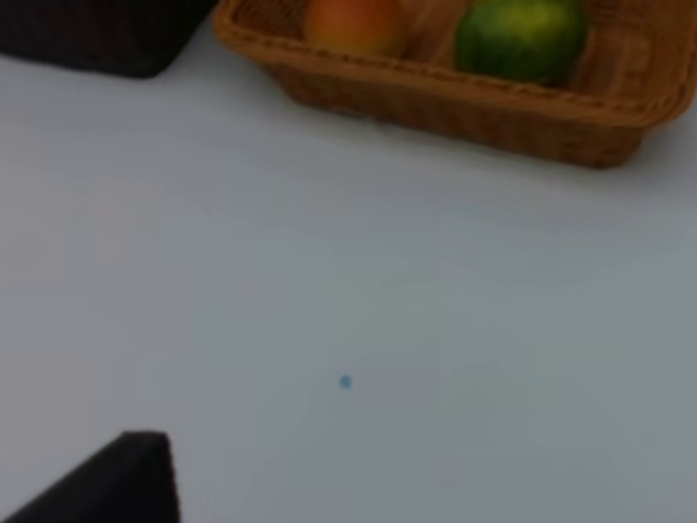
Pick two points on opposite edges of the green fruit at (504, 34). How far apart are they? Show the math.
Real size ≈ 8.0 cm
Opposite edges: (457, 32), (586, 38)
Size in pixels = √((586 − 457)² + (38 − 32)²) = 129 px
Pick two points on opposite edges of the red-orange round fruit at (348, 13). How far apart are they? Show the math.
Real size ≈ 6.5 cm
Opposite edges: (307, 9), (406, 19)
Size in pixels = √((406 − 307)² + (19 − 9)²) = 100 px
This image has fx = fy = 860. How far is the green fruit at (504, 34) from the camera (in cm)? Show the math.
Distance from the camera = focal length × real size ÷ size in pixels = 860 × 8.0 ÷ 129 = 53.3 cm
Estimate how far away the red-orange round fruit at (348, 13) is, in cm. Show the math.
Distance from the camera = focal length × real size ÷ size in pixels = 860 × 6.5 ÷ 100 = 55.9 cm
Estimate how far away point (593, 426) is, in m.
0.419
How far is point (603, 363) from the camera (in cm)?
44.2
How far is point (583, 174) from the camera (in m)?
0.530
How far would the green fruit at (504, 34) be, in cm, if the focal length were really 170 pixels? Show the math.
Distance from the camera = focal length × real size ÷ size in pixels = 170 × 8.0 ÷ 129 = 10.5 cm
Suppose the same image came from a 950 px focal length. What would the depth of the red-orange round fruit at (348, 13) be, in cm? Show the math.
Distance from the camera = focal length × real size ÷ size in pixels = 950 × 6.5 ÷ 100 = 61.8 cm
